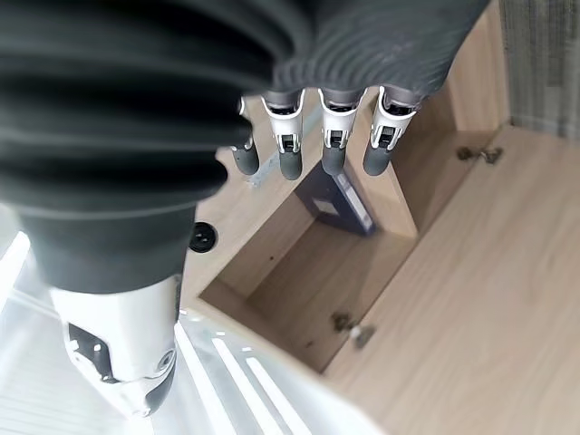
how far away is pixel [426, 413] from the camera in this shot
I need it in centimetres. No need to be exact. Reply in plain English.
44 cm from the camera.

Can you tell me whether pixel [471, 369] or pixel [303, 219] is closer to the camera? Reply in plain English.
Going with pixel [471, 369].

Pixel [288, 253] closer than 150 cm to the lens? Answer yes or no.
yes

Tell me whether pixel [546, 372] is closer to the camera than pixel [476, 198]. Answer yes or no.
yes

